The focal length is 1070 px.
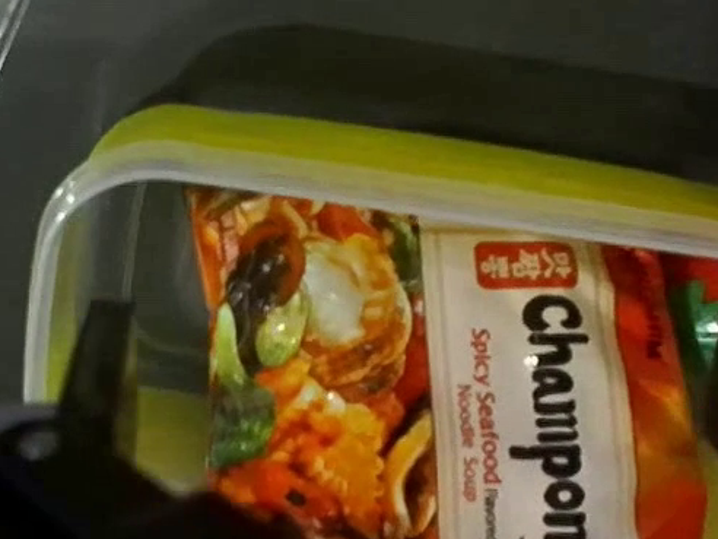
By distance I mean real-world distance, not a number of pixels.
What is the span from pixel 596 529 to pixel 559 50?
14.0 cm

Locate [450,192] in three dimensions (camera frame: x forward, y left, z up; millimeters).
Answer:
(290, -24, 21)

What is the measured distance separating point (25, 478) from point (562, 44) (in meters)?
0.259

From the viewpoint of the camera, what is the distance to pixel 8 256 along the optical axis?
34.3 cm

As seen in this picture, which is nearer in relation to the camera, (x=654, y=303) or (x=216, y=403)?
(x=216, y=403)

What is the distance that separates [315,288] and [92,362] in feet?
0.555

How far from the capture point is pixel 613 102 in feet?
1.121

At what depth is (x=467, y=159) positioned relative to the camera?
0.313 m

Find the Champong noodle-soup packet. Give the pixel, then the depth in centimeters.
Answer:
(537,395), 30.3 centimeters

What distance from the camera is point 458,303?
0.307 meters

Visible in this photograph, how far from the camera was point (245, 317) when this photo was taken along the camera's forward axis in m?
0.297

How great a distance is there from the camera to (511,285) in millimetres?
311

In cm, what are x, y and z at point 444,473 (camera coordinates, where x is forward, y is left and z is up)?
(29.3, -2.2, -5.5)

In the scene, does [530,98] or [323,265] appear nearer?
[323,265]

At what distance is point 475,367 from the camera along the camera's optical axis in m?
0.302

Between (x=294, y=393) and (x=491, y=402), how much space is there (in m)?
0.054

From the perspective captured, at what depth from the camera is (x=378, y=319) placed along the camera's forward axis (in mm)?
300

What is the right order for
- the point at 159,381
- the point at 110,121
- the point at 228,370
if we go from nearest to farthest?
1. the point at 228,370
2. the point at 110,121
3. the point at 159,381
